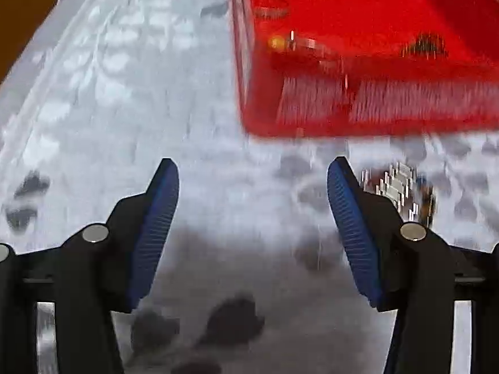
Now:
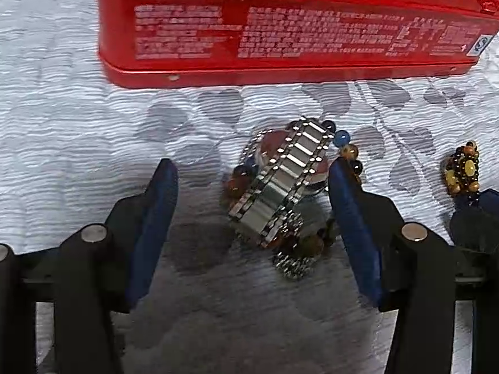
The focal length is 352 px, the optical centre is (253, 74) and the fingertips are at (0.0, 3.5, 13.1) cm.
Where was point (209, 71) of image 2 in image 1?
[326, 129]
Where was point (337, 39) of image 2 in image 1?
[418, 104]
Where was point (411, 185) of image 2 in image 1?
[470, 217]
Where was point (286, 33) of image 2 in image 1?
[383, 101]
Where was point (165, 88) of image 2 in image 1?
[293, 141]
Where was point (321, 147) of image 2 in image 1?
[407, 188]
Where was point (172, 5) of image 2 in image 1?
[305, 82]
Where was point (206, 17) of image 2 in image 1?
[329, 91]
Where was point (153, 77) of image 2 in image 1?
[285, 134]
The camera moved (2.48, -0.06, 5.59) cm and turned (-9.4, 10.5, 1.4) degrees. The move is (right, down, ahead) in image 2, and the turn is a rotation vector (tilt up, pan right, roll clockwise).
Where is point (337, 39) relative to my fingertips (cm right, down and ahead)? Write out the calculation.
Match in image 1: (418, 104)
Lens distortion: too large to triangulate
Estimated depth ≈ 15.8 cm
Right of the camera = (x − centre x) × depth / focal length = (337 − 253) × 15.8 / 352 = 3.8 cm
Down from the camera = (y − centre y) × depth / focal length = (39 − 74) × 15.8 / 352 = -1.6 cm
Offset = (right, down, depth) − fingertips = (3.8, -1.6, 15.8) − (0.0, 3.5, 13.1) = (3.8, -5.1, 2.7) cm
Would closing now pinch that exact spot? no
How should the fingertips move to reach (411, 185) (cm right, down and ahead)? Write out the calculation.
Match in image 1: (470, 217)
Lens distortion: too large to triangulate
Estimated depth ≈ 15.1 cm
Right of the camera ≈ 7.6 cm
Down from the camera ≈ 5.3 cm
Offset = (right, down, depth) − fingertips = (7.6, 5.3, 15.1) − (0.0, 3.5, 13.1) = (7.6, 1.8, 2.0) cm
Would closing now pinch that exact spot? no
